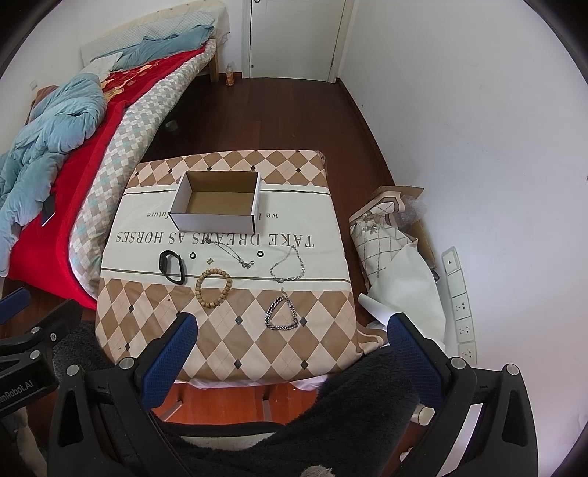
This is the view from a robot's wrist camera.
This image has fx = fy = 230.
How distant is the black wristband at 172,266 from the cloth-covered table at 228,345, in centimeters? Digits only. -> 20
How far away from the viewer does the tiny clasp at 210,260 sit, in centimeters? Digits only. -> 45
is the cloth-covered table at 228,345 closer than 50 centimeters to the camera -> yes
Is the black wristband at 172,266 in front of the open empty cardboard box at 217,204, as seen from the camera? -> yes
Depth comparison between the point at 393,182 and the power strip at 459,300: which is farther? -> point at 393,182
